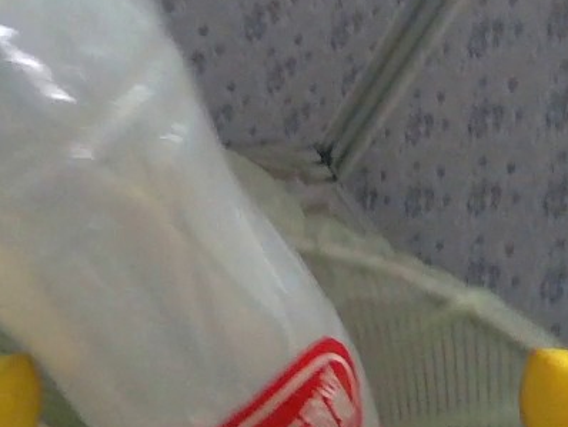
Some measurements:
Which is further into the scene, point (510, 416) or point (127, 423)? point (510, 416)
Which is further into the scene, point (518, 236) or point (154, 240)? point (518, 236)
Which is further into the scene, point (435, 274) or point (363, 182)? point (363, 182)
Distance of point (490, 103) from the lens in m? 0.587 m
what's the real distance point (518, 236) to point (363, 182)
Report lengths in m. 0.227 m
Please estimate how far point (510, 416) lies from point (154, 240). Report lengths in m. 0.145 m
